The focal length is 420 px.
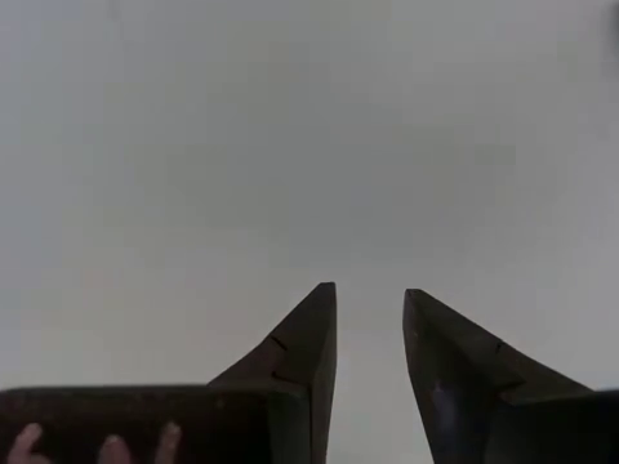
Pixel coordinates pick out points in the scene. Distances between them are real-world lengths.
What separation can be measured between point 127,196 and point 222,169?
0.031 meters

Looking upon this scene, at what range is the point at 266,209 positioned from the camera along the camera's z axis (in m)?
0.135

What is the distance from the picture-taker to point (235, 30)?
0.118 m

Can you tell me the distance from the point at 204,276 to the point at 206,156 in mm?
41

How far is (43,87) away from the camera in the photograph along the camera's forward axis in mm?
122

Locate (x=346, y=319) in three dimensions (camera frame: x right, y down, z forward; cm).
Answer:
(1.3, 3.1, 14.8)

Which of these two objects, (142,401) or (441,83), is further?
(441,83)

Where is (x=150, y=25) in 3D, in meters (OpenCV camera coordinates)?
(-0.044, -0.057, 0.117)

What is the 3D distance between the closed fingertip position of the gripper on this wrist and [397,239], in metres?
0.037

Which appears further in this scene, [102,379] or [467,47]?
[102,379]

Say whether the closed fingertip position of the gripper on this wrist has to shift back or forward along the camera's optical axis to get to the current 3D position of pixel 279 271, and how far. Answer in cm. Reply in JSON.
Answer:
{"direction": "forward", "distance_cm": 3.4}

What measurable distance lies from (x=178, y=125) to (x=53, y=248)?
5.9cm

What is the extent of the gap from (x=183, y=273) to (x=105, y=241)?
0.088ft

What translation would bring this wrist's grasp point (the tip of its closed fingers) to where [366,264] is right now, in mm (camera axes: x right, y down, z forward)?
(4, -8, 33)

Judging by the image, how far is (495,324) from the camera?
5.90 inches

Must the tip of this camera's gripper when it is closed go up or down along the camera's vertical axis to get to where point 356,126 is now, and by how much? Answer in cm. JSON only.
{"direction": "up", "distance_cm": 5.1}

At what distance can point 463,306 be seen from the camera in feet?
0.483

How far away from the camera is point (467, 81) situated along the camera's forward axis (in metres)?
0.122

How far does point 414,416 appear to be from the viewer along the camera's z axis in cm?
16.4

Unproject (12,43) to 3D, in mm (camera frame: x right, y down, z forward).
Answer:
(-82, -52, 118)

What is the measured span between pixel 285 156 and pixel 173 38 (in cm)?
4.5

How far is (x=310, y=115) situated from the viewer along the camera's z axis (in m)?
0.125

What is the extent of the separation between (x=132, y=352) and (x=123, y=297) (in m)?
0.022

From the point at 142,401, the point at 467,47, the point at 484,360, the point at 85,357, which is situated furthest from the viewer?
the point at 85,357

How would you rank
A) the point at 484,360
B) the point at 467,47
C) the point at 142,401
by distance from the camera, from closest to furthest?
the point at 142,401 < the point at 484,360 < the point at 467,47

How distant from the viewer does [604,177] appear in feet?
0.433

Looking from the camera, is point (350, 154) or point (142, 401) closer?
point (142, 401)
